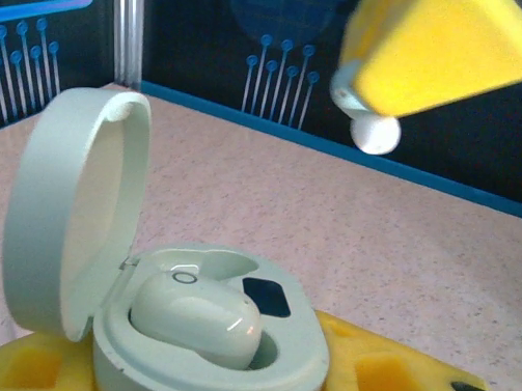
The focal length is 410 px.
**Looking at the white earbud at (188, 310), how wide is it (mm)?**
12 millimeters

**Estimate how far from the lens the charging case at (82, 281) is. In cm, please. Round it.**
7 centimeters

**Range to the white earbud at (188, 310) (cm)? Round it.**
6 centimeters

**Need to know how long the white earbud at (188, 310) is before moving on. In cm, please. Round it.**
2 centimeters

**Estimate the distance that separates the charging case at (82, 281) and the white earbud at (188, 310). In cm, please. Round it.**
2 centimeters

